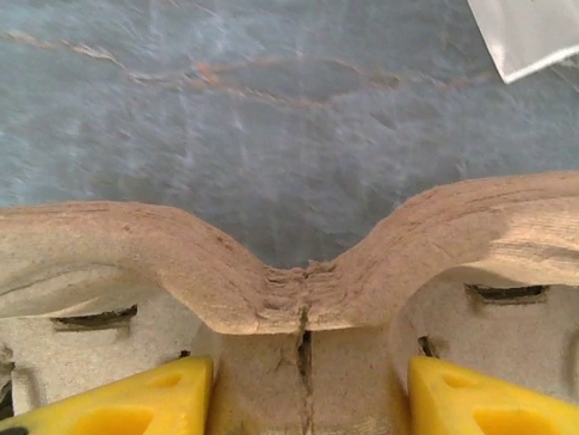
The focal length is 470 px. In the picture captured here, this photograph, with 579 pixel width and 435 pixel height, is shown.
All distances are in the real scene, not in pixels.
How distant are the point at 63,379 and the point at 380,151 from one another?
0.120m

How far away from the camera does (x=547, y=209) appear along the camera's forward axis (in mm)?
75

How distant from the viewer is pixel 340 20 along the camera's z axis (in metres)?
0.165

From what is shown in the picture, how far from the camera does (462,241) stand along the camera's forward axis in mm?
77

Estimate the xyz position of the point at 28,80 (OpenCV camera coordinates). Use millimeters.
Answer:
(-97, -51, 176)

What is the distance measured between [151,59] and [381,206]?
10.0 centimetres

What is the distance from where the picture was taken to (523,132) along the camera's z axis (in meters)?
0.163

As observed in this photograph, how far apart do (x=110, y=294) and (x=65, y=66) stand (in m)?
0.115

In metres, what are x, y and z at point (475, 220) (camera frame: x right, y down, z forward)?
(0.031, 0.000, 0.077)

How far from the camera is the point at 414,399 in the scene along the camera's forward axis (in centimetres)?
8.2

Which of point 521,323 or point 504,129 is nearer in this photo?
point 521,323

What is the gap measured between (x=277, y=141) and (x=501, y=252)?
0.105 m

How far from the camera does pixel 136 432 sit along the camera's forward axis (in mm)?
73

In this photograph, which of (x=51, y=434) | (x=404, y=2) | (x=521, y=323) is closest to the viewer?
(x=51, y=434)

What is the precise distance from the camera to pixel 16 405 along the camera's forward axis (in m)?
0.121

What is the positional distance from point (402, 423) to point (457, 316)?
36 mm

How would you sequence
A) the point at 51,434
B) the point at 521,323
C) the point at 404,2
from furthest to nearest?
the point at 404,2 → the point at 521,323 → the point at 51,434

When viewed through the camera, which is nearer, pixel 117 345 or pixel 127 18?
pixel 117 345

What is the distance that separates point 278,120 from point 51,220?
0.339 ft

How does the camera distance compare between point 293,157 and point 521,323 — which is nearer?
point 521,323

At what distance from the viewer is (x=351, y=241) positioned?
0.170 metres

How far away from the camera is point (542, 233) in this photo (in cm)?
7.6

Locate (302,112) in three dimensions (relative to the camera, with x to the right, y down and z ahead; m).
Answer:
(0.005, -0.038, 0.168)
